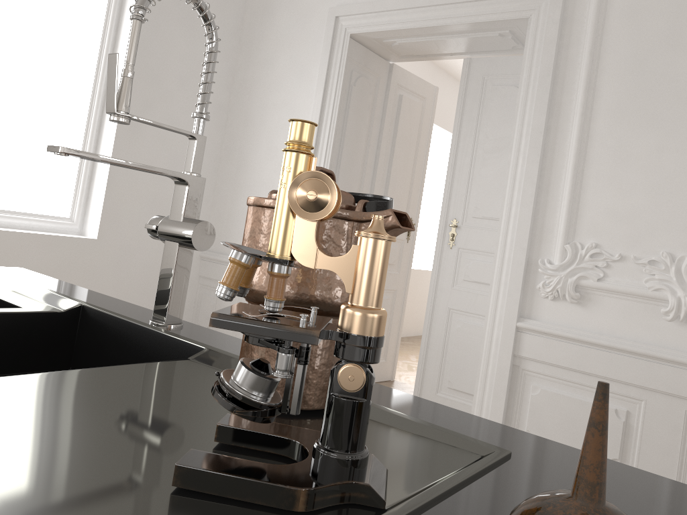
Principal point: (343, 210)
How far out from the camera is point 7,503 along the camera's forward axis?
1.26 ft

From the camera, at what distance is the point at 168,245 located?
1031mm

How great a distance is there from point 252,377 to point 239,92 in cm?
418

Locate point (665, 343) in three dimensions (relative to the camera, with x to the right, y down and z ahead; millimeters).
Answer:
(1441, 599, 2656)

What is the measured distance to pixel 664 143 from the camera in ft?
9.05

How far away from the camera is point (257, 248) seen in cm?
67

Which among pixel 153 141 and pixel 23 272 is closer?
pixel 23 272

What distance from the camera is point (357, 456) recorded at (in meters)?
0.47

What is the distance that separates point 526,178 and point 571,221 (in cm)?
31

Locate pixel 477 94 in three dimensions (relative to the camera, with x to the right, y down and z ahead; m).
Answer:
(0.89, -0.77, 3.96)

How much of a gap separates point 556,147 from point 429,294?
138cm

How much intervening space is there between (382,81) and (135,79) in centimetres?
171

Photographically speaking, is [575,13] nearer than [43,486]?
No

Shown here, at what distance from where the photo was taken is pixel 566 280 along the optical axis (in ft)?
9.51

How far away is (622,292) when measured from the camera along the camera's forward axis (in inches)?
109

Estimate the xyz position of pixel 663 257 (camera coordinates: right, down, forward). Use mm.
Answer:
(1450, 214, 2691)

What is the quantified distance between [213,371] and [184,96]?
12.0 ft

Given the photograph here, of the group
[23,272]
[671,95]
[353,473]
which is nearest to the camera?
[353,473]

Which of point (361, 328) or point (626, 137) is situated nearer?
point (361, 328)

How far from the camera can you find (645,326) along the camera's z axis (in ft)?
8.90

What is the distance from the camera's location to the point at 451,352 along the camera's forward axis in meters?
3.85

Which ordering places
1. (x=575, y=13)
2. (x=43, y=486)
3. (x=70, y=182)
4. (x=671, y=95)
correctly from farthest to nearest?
(x=70, y=182), (x=575, y=13), (x=671, y=95), (x=43, y=486)

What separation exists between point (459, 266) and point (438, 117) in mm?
3696
